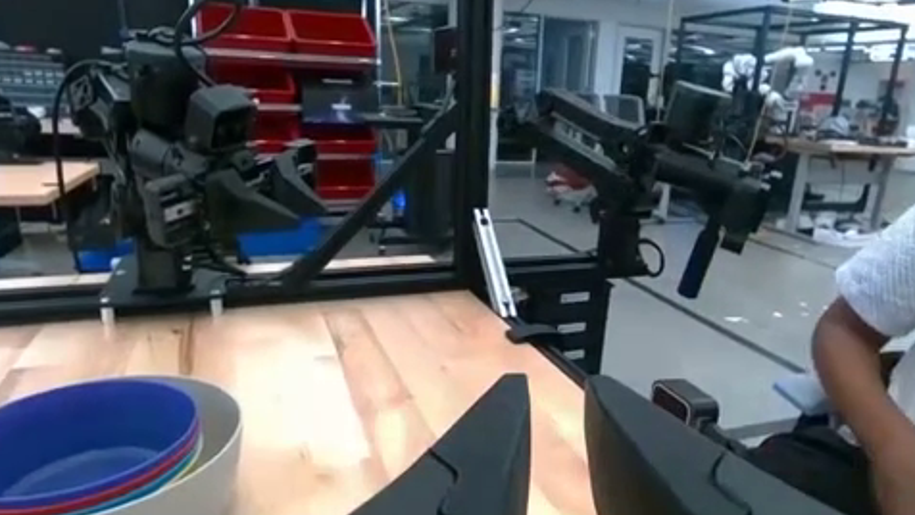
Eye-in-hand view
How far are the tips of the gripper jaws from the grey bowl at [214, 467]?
26.3 centimeters.
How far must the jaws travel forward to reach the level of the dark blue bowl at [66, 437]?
21.4 centimeters.
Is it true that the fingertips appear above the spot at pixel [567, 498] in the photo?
Yes.
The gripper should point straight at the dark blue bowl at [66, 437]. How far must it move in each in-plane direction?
26.7 centimeters to the left / 14.3 centimeters down.
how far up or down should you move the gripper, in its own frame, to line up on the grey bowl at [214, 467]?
13.0 centimeters down.
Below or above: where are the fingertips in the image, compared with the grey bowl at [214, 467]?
Above.
